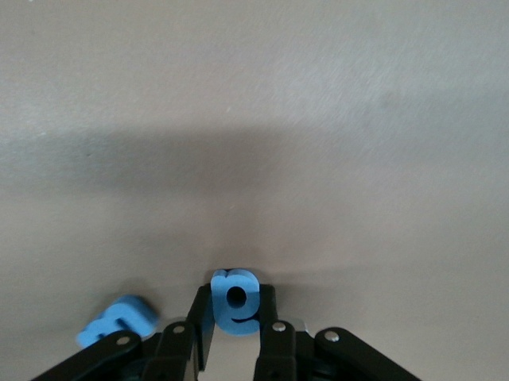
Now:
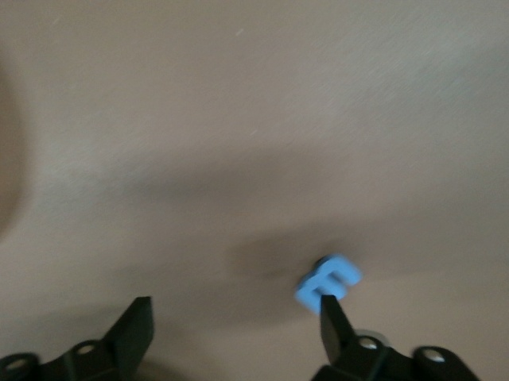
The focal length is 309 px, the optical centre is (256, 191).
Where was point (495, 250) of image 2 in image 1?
[315, 320]
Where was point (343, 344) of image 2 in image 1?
on the gripper
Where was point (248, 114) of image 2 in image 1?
[37, 108]
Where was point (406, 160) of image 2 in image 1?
[224, 200]
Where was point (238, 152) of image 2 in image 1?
[22, 153]
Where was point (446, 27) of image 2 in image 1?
[286, 48]
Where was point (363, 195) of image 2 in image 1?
[170, 233]
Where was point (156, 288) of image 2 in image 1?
out of view
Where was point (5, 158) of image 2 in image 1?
out of view
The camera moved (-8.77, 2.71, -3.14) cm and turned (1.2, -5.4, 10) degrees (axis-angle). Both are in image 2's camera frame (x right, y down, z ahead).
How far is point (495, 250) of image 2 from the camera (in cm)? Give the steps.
In image 1: (315, 320)
Lens distortion: small
Corrected for the turn = (315, 320) rotated by (-1.2, 5.4, -10) degrees = (369, 316)
Disparity in x = 369 − 495 = -126 px
Pixels from centre = 369 − 256 = 113 px
Depth = (focal length × move right − pixels from centre × move ahead) / disparity = (309 × (-8.77) − 113 × (-3.14)) / (-126) = (-2709.93 − (-354.82)) / (-126) = -2355.11 / (-126) = 18.7 cm
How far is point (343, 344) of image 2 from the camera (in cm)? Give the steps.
In image 1: it moves with the camera, so can't triangulate
Depth ≈ 11.2 cm
